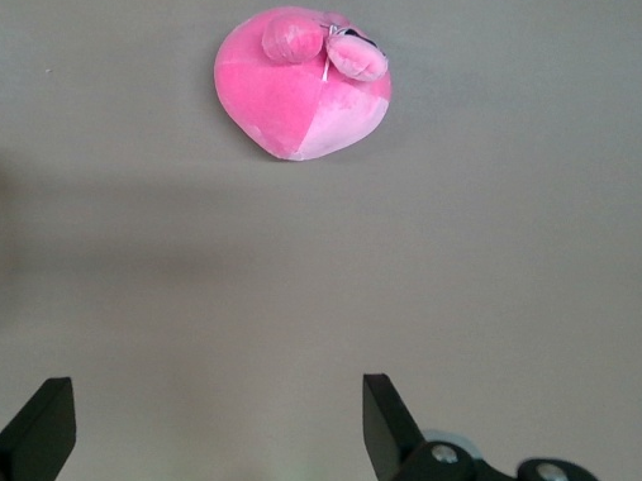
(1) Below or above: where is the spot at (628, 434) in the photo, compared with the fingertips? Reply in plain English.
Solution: The spot at (628, 434) appears below the fingertips in the photo.
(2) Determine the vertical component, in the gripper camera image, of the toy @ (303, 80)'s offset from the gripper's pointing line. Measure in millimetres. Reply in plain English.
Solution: The gripper's vertical error to the toy @ (303, 80), expressed in its own frame, is 140 mm up.
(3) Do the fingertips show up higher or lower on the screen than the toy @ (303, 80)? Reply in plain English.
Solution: In the image, the fingertips appear lower than the toy @ (303, 80).
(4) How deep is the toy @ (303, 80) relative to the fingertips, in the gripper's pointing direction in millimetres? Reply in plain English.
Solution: The approach depth from the fingertips to the toy @ (303, 80) is about 300 mm.
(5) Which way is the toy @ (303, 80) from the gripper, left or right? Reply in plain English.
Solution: Relative to the gripper, the toy @ (303, 80) is on the right.
